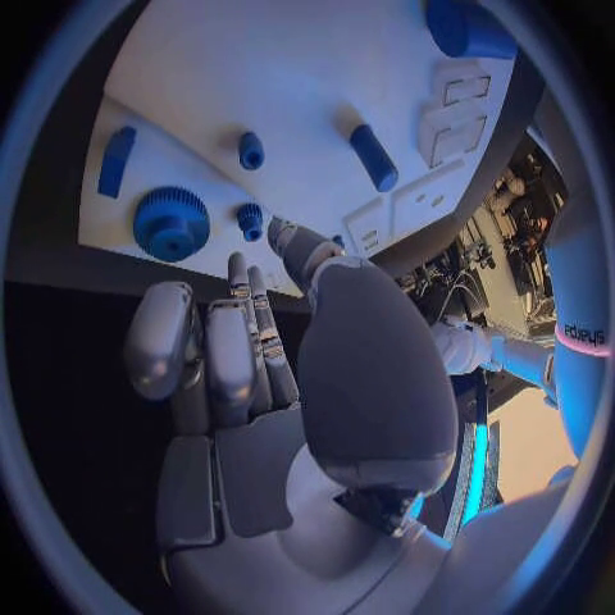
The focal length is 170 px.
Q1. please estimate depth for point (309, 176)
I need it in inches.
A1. It's about 4.7 in away.

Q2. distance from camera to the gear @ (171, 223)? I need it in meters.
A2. Close to 0.093 m.

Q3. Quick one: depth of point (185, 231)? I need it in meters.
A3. I'd say 0.102 m.

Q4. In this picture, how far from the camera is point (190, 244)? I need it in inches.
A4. Point (190, 244) sits about 4.5 in away.

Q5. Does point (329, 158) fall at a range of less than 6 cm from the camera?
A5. No

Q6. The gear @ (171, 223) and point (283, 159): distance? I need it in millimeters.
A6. The distance is about 84 mm.

